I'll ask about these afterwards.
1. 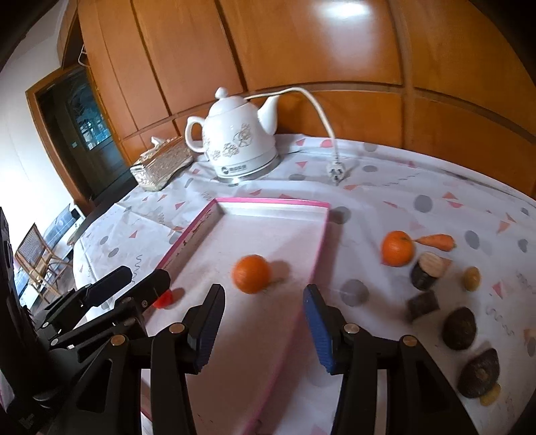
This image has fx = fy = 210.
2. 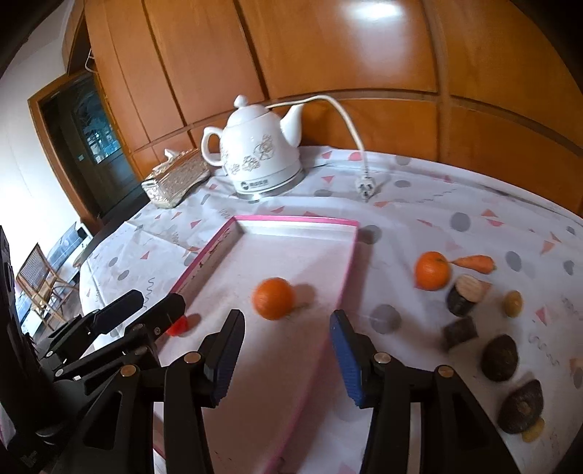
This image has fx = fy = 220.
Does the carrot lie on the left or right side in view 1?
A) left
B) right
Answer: B)
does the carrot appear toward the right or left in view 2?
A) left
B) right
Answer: B)
